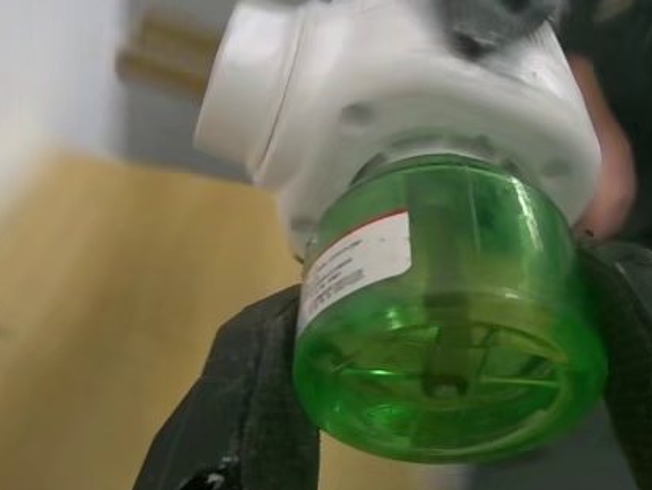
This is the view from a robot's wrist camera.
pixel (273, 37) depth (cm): 10
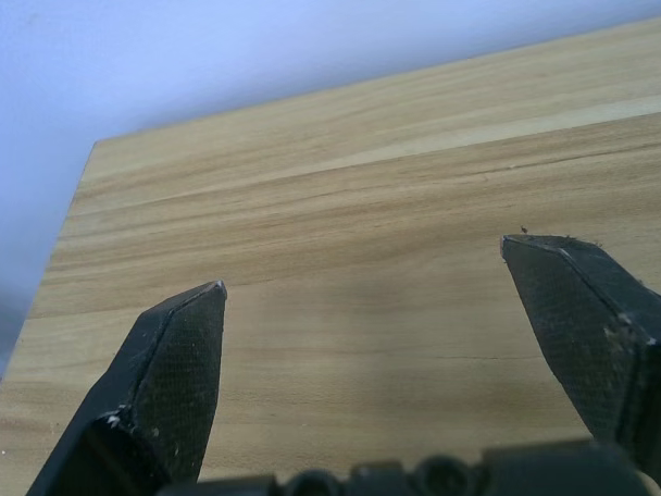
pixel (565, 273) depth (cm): 8
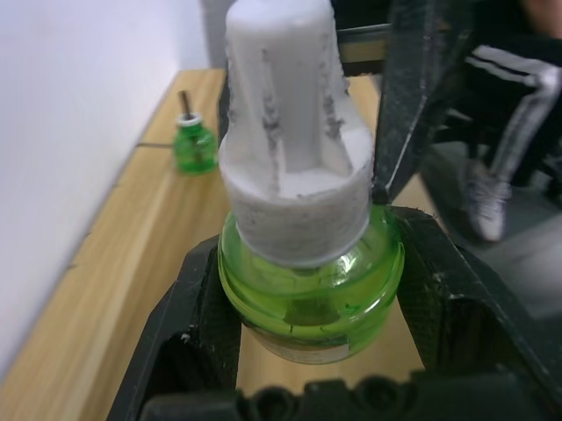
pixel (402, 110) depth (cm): 7
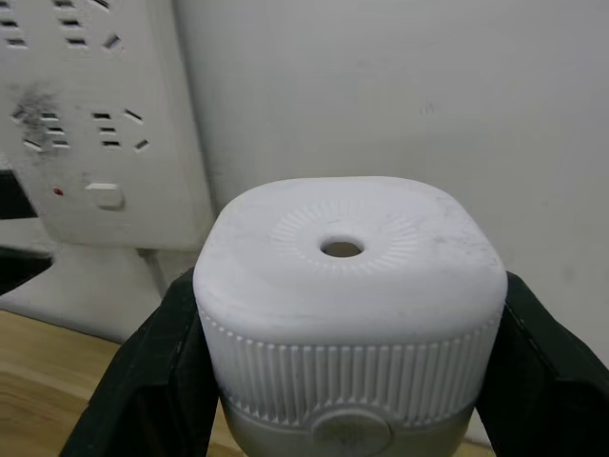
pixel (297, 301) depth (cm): 6
